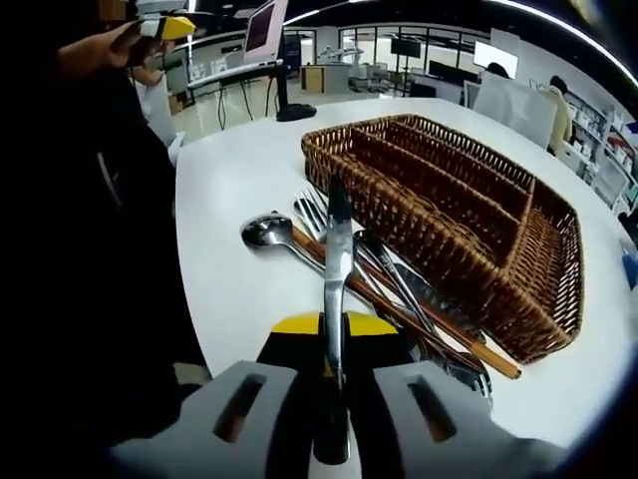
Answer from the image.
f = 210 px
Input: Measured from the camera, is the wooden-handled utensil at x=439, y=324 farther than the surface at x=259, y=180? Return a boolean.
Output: false
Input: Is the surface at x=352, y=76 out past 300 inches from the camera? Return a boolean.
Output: false
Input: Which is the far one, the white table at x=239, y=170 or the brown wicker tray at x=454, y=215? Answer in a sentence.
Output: Looking at the white table at x=239, y=170 and the brown wicker tray at x=454, y=215, the one further back is the white table.
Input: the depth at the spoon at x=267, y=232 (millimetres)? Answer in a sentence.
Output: The spoon at x=267, y=232 has a depth from the camera of 188 millimetres.
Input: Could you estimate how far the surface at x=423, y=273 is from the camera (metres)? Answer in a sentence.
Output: Seen from the camera, the surface at x=423, y=273 lies at a depth of 0.161 metres.
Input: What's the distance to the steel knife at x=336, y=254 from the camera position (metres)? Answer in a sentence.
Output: The distance between the lens and the steel knife at x=336, y=254 is 0.130 metres.
